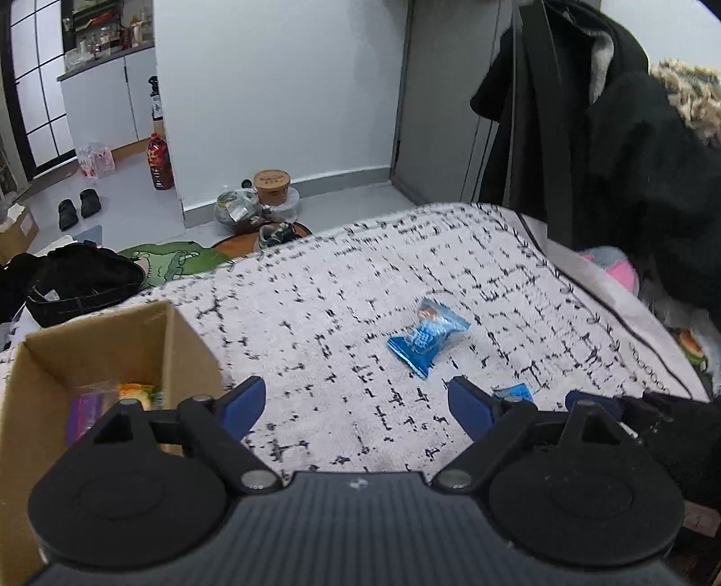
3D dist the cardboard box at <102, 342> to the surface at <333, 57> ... 125.0 centimeters
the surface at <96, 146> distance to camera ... 150.9 centimeters
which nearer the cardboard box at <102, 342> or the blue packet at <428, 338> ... the cardboard box
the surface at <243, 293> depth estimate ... 32.2 centimeters
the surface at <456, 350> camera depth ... 28.8 centimeters
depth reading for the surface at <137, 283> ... 88.3 centimeters
